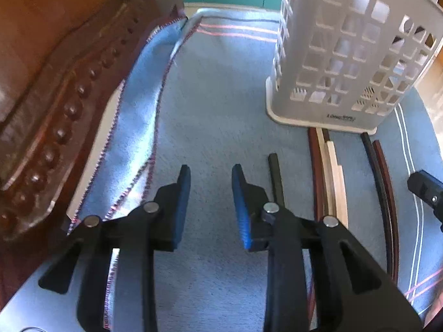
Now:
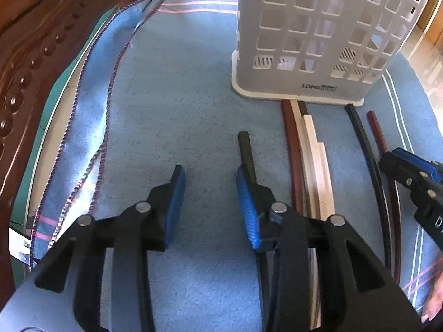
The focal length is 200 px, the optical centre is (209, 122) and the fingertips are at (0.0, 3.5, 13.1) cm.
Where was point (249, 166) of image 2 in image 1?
[277, 183]
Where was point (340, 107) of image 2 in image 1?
[356, 135]
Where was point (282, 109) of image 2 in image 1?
[309, 136]
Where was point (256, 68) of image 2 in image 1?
[292, 99]
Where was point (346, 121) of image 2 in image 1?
[361, 147]
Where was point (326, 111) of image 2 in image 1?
[345, 138]
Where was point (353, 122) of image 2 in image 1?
[366, 149]
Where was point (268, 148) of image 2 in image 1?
[295, 169]
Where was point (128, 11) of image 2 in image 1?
[169, 27]
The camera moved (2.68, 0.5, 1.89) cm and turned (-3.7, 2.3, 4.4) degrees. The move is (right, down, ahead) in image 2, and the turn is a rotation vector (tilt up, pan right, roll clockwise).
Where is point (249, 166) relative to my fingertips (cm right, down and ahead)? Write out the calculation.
In image 1: (277, 183)
Lens distortion: too large to triangulate
Depth by eye: about 13.1 cm
Right of the camera = (x - centre x) * depth / focal length = (249 - 209) * 13.1 / 200 = 2.6 cm
Down from the camera = (y - centre y) * depth / focal length = (166 - 122) * 13.1 / 200 = 2.9 cm
From the fingertips = (right, down, depth) - fingertips = (2.6, 2.9, 13.1) - (0.0, 3.5, 13.1) = (2.6, -0.6, 0.0) cm
Would the fingertips close on that exact spot? maybe
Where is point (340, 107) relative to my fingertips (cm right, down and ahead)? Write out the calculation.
In image 1: (356, 135)
Lens distortion: too large to triangulate
Depth by eye: about 15.7 cm
Right of the camera: about 12.2 cm
Down from the camera: about -1.4 cm
From the fingertips = (right, down, depth) - fingertips = (12.2, -1.4, 15.7) - (0.0, 3.5, 13.1) = (12.2, -4.9, 2.6) cm
Would the fingertips close on that exact spot? no
